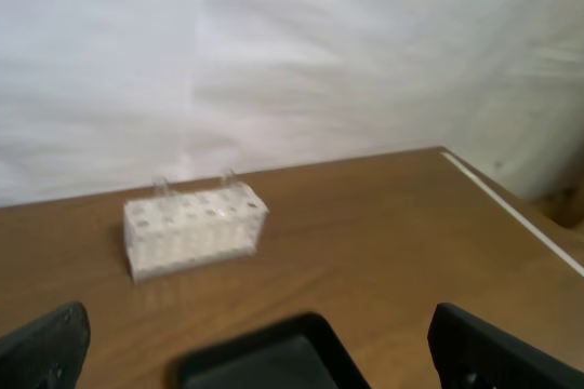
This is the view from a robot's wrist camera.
(1) Would you say the rack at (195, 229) is left or right of the gripper?
Solution: Left
(2) How far ahead of the fingertips, along the gripper's axis, is the rack?
Solution: 30.9 centimetres
